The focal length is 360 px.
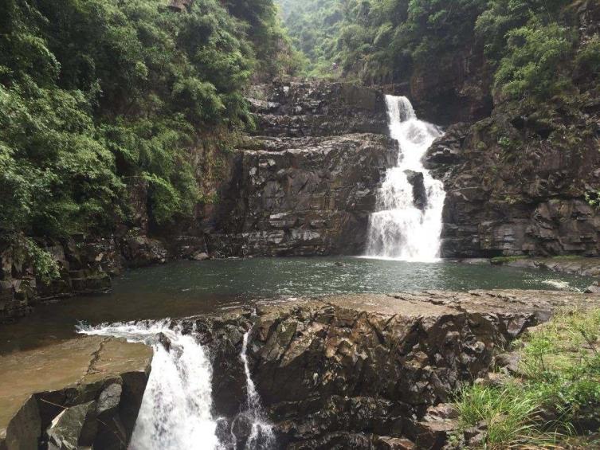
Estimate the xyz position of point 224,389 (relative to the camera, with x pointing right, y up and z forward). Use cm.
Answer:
(-174, -377, 827)

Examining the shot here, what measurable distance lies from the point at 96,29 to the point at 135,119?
207 inches

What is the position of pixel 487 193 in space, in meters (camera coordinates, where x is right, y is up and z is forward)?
(12.27, 2.09, 23.64)

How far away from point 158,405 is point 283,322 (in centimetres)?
322

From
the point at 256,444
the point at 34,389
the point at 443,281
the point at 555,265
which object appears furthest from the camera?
the point at 555,265

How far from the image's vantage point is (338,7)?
63.7 meters

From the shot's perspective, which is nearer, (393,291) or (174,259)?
(393,291)

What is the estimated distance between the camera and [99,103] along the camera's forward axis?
17865mm

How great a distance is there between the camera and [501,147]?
943 inches

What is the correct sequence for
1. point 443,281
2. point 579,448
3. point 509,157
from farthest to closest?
point 509,157, point 443,281, point 579,448

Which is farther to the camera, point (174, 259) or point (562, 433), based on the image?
point (174, 259)

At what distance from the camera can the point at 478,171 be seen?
24748mm

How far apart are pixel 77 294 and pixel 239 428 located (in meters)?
7.95

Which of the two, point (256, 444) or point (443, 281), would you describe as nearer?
point (256, 444)

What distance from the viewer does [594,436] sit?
3.89 m

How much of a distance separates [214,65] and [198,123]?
3953mm

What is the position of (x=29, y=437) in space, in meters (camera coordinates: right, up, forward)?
(-3.96, -3.11, 5.27)

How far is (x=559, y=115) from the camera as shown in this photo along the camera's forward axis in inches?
838

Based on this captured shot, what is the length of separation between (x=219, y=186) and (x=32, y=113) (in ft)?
49.0

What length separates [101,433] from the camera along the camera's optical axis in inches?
245

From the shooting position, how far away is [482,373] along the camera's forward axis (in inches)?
312

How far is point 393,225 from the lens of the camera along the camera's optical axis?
24741 millimetres

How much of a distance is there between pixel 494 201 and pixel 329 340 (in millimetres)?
18989
